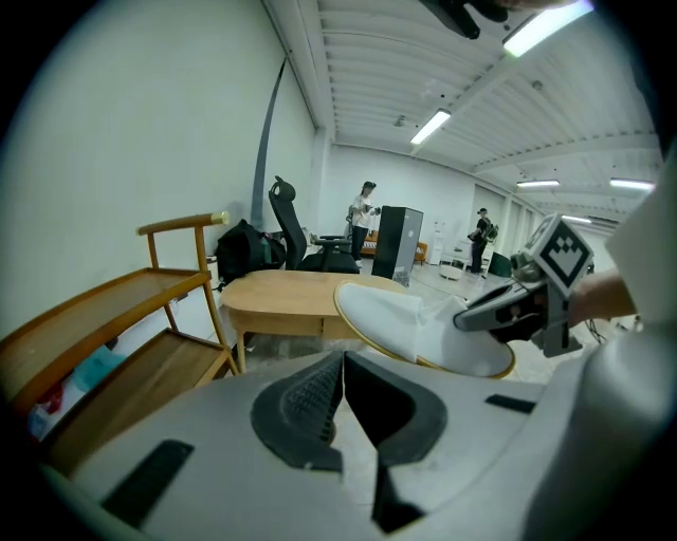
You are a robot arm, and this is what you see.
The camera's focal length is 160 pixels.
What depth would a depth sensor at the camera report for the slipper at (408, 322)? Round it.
0.2 metres
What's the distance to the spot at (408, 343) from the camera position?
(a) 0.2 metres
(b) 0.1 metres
a
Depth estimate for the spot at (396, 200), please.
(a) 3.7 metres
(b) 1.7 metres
a
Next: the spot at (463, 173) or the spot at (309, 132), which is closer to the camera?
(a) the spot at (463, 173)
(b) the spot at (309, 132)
b
